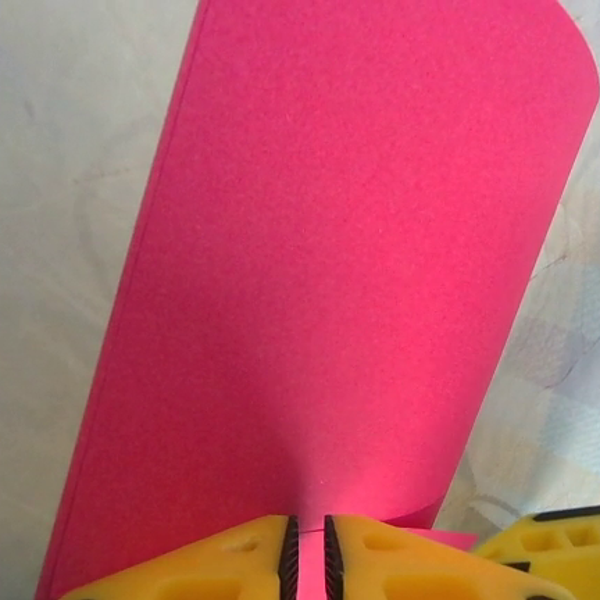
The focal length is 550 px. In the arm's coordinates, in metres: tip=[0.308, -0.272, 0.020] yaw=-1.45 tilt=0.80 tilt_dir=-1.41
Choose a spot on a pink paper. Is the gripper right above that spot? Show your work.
Pink paper: at (363, 160)
Where the gripper would land: (295, 531)
Gap right in the image: about 0.013 m
Gap up in the image: about 0.061 m
Image right, in the arm's axes = (cos(yaw), sin(yaw)) = (cos(-1.45), sin(-1.45)) = (0.121, -0.993)
Image up, in the arm's axes = (-sin(yaw), cos(yaw)) = (0.993, 0.121)
Move = gap right * image right + gap up * image up = 0.013 * (0.121, -0.993) + 0.061 * (0.993, 0.121) = (0.062, -0.006) m
Target = tip + move = (0.308, -0.272) + (0.062, -0.006) = (0.370, -0.278) m
Distance to move = sqrt(0.062^2 + (-0.006)^2) = 0.062 m
Lined up (within 0.02 m)? 0.062 >= 0.02, so no
